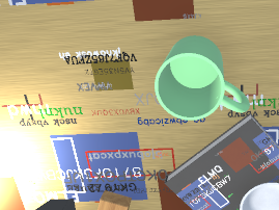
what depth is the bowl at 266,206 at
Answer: 40.9 centimetres.
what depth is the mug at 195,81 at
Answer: 38.8 centimetres.
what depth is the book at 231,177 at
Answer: 40.9 centimetres.
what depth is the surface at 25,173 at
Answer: 49.6 centimetres.
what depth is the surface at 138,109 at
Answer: 42.3 centimetres.
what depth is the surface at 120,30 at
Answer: 39.1 centimetres.
